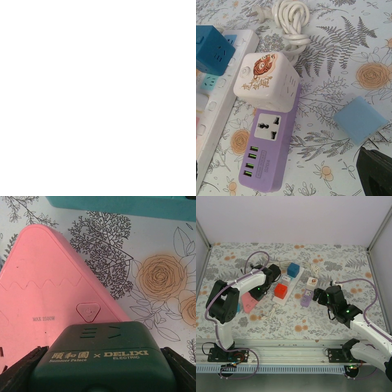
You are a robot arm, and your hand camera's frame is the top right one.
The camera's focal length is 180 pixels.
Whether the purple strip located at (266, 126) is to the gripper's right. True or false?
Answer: False
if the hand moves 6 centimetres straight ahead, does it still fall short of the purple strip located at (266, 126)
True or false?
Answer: True
